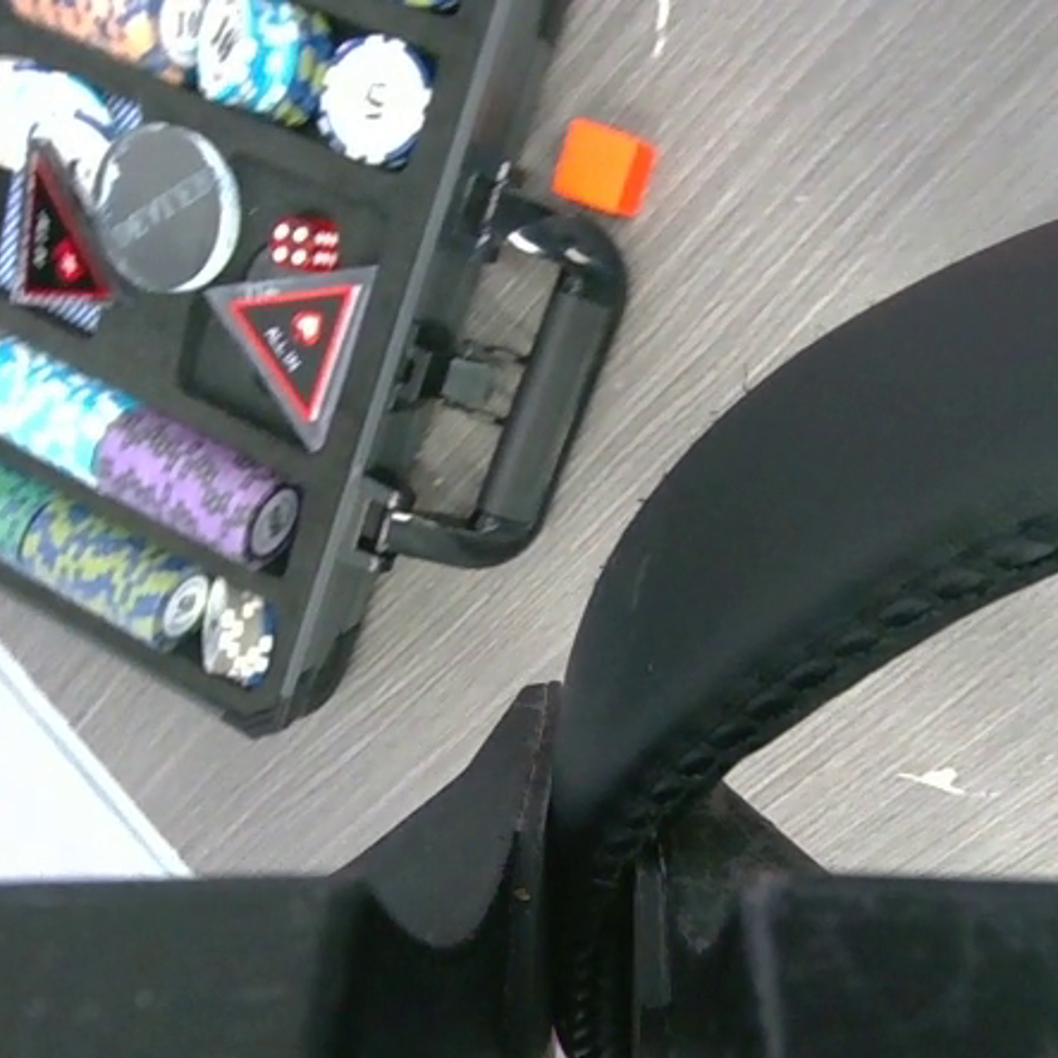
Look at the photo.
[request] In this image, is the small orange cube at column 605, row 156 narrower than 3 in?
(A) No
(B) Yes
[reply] B
